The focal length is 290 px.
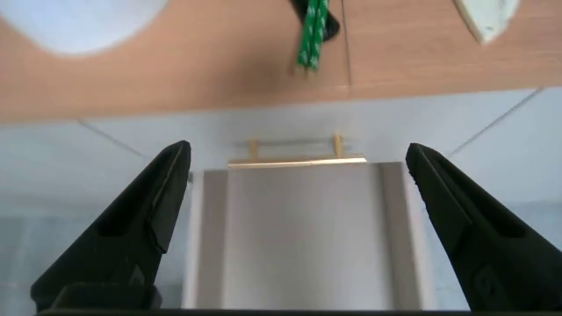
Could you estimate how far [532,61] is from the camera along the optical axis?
182 millimetres

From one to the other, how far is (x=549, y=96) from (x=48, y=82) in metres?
0.403

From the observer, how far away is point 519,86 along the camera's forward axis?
19.0cm

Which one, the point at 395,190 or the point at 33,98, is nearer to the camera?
the point at 33,98

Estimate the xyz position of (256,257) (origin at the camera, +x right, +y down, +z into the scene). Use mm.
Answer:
(-44, 196, 559)

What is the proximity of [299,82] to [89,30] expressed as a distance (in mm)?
153

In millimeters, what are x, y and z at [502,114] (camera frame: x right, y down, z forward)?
(208, -40, 265)

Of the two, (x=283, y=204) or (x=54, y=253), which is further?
(x=54, y=253)

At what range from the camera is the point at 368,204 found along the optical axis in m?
0.554

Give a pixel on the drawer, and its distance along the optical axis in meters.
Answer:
(299, 237), 0.557 meters

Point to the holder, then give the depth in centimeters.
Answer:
(79, 21), 19.4 centimeters

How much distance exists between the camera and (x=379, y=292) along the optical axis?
0.512 meters

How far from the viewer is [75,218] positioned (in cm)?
102.8

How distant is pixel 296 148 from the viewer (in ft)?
1.078

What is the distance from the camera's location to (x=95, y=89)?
0.214 metres

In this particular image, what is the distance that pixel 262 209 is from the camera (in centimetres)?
58.2

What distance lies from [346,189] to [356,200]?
29 millimetres

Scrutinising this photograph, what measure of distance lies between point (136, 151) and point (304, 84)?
0.243 meters

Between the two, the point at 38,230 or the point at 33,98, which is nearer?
the point at 33,98
